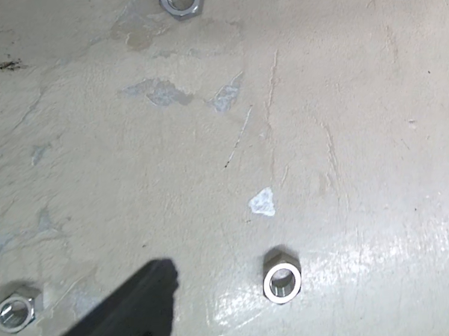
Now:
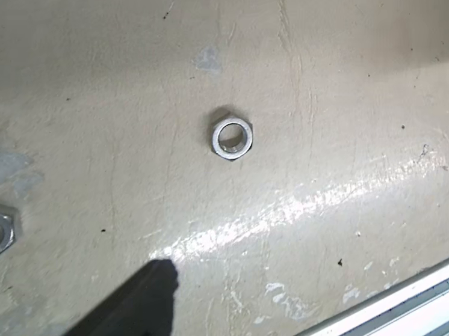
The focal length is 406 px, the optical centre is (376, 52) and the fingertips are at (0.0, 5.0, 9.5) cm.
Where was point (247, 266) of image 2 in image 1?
out of view
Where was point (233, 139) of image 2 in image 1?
[283, 279]
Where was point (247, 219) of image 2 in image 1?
out of view
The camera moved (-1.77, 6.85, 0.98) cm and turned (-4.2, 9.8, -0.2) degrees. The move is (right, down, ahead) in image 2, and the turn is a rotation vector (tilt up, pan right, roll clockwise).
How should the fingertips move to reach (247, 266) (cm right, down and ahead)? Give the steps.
In image 1: out of view, so can't triangulate
Depth by eye ≈ 24.9 cm
Right of the camera ≈ -7.9 cm
Down from the camera ≈ 12.4 cm
Offset = (right, down, depth) − fingertips = (-7.9, 12.4, 24.9) − (0.0, 5.0, 9.5) = (-7.9, 7.4, 15.4) cm
Between the fingers? no
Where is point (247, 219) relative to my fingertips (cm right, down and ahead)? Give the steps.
In image 1: out of view, so can't triangulate
Depth by eye ≈ 25.0 cm
Right of the camera ≈ -8.0 cm
Down from the camera ≈ 9.7 cm
Offset = (right, down, depth) − fingertips = (-8.0, 9.7, 25.0) − (0.0, 5.0, 9.5) = (-8.0, 4.7, 15.5) cm
Between the fingers? no
